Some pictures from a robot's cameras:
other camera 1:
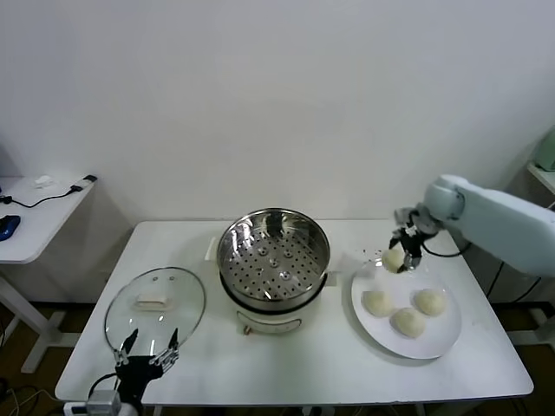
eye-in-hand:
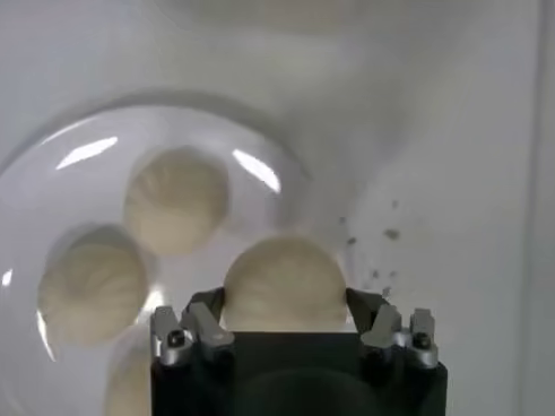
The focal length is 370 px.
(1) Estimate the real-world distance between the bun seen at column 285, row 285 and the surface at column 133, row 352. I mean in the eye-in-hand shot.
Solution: Looks like 207 millimetres.
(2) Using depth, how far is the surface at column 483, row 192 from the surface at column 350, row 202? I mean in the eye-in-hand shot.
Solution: About 158 millimetres apart.
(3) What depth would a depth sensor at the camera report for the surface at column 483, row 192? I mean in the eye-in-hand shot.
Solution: About 429 millimetres.
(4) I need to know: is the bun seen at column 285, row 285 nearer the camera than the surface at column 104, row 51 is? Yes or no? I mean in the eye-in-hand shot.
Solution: Yes
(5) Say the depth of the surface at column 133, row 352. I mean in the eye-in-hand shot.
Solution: Somewhere near 348 millimetres.
